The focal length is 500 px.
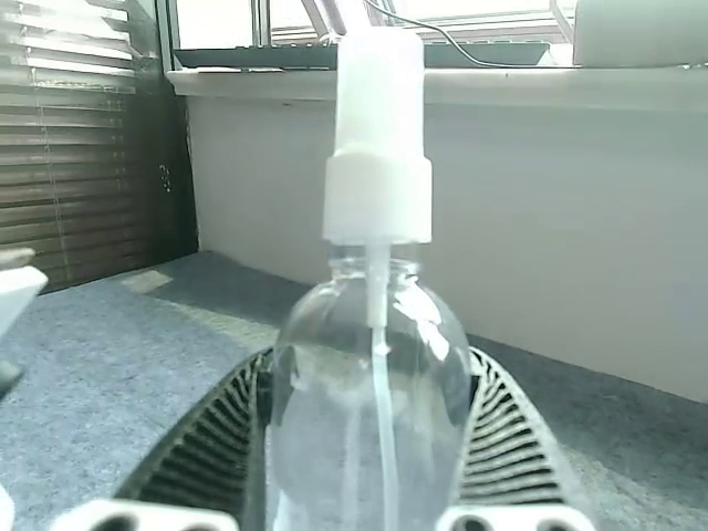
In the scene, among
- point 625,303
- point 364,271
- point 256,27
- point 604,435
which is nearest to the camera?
point 364,271

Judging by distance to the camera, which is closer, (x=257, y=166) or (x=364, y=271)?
(x=364, y=271)

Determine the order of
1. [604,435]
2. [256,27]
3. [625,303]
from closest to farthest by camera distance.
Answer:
[604,435] → [625,303] → [256,27]

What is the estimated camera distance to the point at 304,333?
10.6 cm

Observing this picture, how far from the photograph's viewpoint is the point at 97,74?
0.67 meters

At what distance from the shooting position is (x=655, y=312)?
43.7 cm

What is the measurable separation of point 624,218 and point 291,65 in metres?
0.41

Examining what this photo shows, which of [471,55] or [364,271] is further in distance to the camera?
[471,55]

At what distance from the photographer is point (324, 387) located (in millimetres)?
102

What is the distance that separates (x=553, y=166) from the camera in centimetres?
45.9

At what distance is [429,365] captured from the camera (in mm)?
103

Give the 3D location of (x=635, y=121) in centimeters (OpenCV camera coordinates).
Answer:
(22.0, -11.9, 41.0)

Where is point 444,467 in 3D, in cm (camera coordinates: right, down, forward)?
(1.6, 4.2, 10.4)

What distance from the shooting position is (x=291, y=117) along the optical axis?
2.097ft

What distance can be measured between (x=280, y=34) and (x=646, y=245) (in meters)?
0.56

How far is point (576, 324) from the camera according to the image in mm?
483

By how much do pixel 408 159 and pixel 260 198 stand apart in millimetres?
641

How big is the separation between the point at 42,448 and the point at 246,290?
1.015ft

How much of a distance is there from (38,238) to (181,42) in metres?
0.33

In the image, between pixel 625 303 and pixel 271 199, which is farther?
pixel 271 199

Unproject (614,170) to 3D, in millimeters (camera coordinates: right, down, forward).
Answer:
(212, -82, 429)

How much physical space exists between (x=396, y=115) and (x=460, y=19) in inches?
20.68

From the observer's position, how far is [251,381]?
0.11 m
